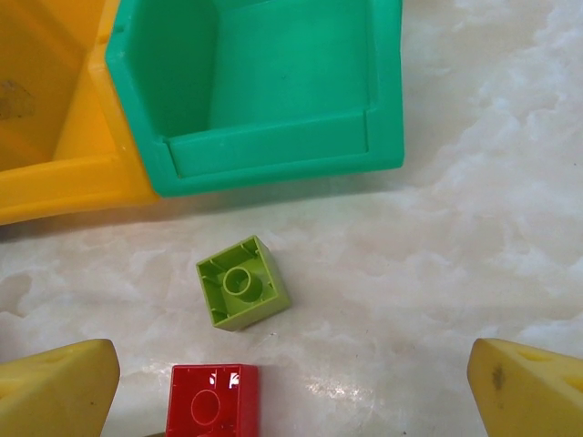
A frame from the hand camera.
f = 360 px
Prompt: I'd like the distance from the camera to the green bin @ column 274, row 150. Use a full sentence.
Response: The picture puts the green bin @ column 274, row 150 at a depth of 16 cm.

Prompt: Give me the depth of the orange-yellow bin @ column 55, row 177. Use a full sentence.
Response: The distance between the lens and the orange-yellow bin @ column 55, row 177 is 19 cm.

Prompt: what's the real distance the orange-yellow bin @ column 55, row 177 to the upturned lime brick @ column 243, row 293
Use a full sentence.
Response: Between the orange-yellow bin @ column 55, row 177 and the upturned lime brick @ column 243, row 293, the distance is 12 cm.

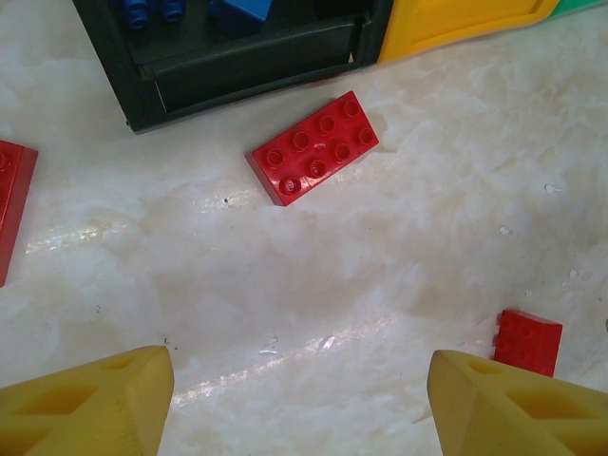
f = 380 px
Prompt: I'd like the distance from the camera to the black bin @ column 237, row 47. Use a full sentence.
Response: The picture puts the black bin @ column 237, row 47 at a depth of 15 cm.

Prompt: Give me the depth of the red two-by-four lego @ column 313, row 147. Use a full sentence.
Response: The distance between the lens and the red two-by-four lego @ column 313, row 147 is 19 cm.

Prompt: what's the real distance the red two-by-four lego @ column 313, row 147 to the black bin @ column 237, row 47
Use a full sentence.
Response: Between the red two-by-four lego @ column 313, row 147 and the black bin @ column 237, row 47, the distance is 6 cm.

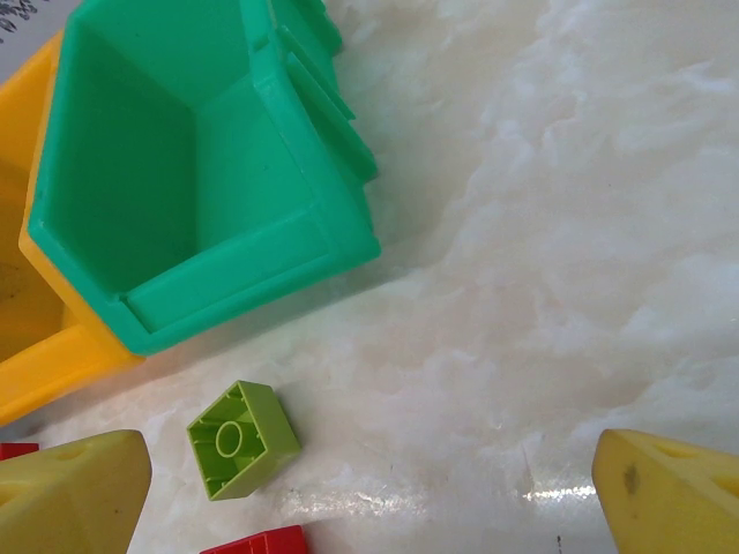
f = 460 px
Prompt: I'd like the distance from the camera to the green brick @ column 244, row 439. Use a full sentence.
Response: The picture puts the green brick @ column 244, row 439 at a depth of 17 cm.

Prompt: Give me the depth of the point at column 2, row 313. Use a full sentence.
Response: The distance between the lens and the point at column 2, row 313 is 26 cm.

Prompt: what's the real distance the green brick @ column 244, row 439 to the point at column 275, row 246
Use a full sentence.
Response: Between the green brick @ column 244, row 439 and the point at column 275, row 246, the distance is 7 cm.

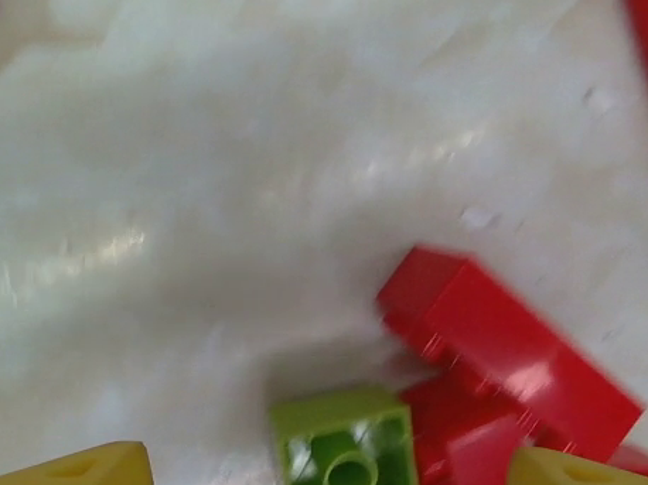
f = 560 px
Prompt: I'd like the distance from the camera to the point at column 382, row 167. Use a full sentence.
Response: The picture puts the point at column 382, row 167 at a depth of 15 cm.

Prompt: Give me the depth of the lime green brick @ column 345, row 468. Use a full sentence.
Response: The distance between the lens and the lime green brick @ column 345, row 468 is 13 cm.

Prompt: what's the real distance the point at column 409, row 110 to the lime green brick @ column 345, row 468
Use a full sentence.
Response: Between the point at column 409, row 110 and the lime green brick @ column 345, row 468, the distance is 9 cm.

